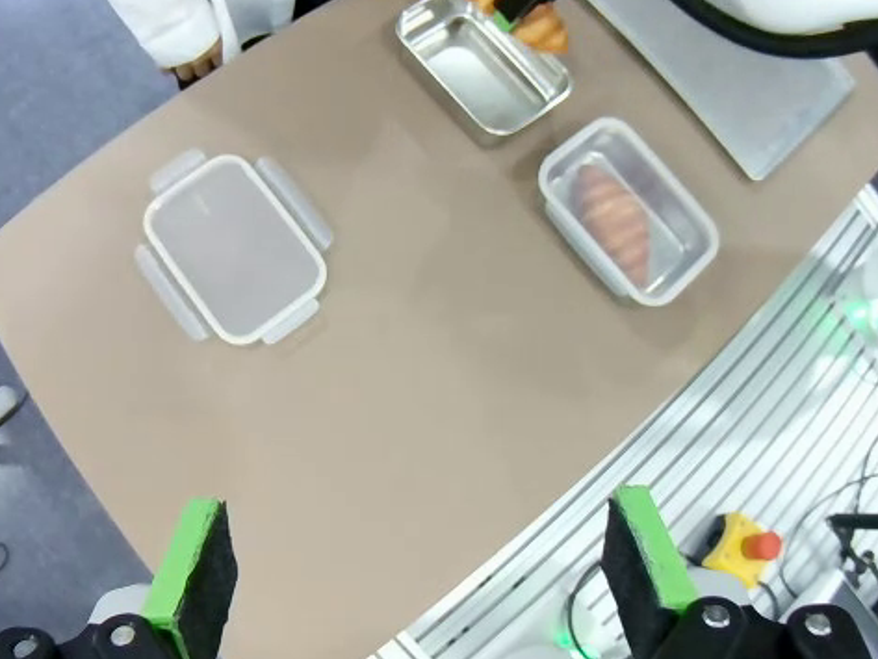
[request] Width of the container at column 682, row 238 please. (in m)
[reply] The true width of the container at column 682, row 238 is 0.194 meters.
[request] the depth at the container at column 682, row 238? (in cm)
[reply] The camera is separated from the container at column 682, row 238 by 70.2 centimeters.
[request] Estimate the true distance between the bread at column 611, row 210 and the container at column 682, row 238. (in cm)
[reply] The vector from the bread at column 611, row 210 to the container at column 682, row 238 has a length of 8.7 centimeters.
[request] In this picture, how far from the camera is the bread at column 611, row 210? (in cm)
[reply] From the lens, the bread at column 611, row 210 is about 70.3 centimeters away.
